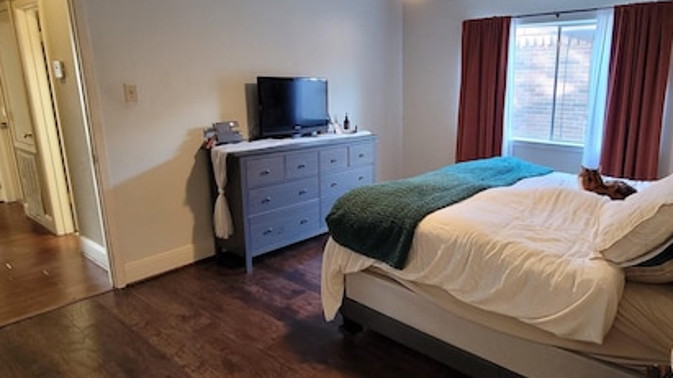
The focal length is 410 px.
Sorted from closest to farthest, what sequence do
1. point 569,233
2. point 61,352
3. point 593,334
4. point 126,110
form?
point 593,334 → point 569,233 → point 61,352 → point 126,110

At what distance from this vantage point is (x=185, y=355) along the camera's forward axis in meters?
2.39

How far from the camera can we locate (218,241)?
140 inches

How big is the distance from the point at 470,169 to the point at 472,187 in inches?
20.6

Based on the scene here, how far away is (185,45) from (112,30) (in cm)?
47

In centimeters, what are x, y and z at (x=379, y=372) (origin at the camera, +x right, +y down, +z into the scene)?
(24, 92, 210)

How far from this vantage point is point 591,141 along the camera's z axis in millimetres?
3358

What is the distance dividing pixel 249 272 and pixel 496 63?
3.02 metres

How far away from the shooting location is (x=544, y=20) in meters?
3.49

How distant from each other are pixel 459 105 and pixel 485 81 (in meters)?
0.41

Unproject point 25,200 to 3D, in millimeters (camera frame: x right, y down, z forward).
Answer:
(-3146, 94, 4931)

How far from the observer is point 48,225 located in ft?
14.8

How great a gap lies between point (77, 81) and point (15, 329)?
161 centimetres

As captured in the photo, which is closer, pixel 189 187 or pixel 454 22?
pixel 189 187

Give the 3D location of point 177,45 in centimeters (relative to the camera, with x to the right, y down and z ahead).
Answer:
(-112, -108, 321)

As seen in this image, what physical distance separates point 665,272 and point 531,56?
3002mm

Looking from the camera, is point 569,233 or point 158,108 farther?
point 158,108

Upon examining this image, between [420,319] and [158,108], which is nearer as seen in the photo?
[420,319]

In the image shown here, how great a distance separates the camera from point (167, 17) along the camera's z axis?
3136 millimetres

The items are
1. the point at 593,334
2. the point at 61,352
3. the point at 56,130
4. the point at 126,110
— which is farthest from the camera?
the point at 56,130

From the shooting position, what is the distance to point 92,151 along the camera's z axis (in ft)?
10.0

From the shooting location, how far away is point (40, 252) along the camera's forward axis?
397cm

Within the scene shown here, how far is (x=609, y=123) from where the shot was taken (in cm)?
317
